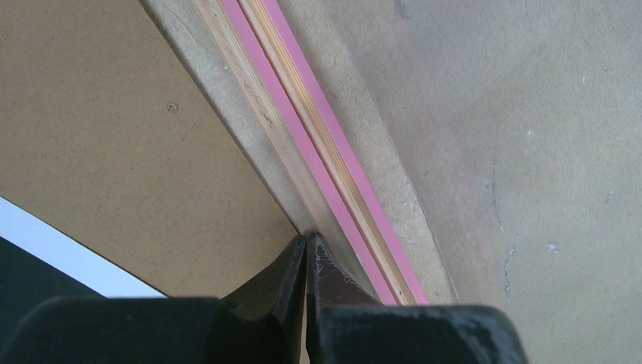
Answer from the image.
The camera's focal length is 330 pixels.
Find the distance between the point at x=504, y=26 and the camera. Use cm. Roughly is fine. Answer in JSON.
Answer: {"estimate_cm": 14}
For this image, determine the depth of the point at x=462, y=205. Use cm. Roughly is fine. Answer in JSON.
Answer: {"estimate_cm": 15}
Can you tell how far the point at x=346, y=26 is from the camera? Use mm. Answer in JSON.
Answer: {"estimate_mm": 136}
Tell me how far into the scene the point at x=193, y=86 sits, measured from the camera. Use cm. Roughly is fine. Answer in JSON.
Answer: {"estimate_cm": 13}
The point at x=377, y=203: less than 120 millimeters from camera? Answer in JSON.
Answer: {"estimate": false}
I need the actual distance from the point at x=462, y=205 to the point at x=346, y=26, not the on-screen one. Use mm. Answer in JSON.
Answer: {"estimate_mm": 97}
